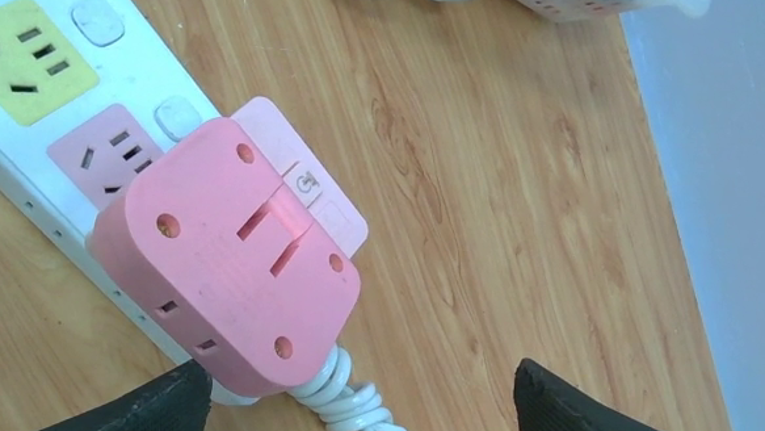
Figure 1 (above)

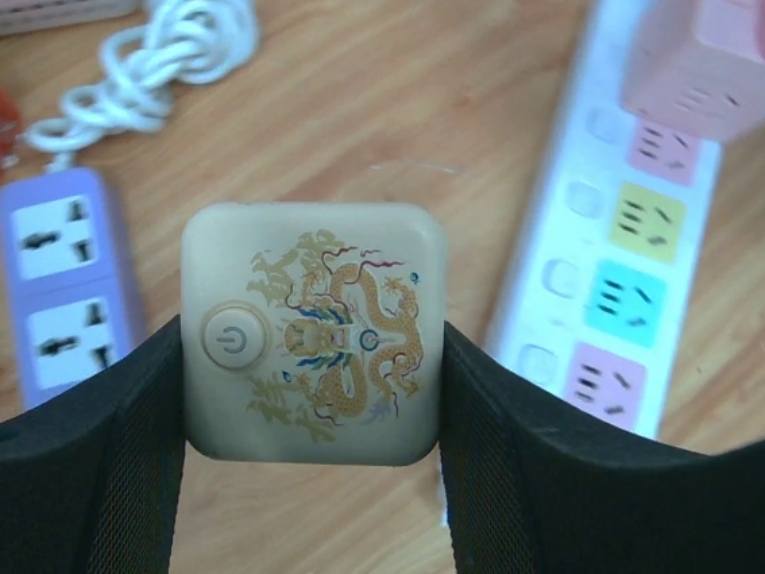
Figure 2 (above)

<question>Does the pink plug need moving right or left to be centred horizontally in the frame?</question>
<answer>Left</answer>
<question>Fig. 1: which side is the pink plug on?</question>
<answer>Left</answer>
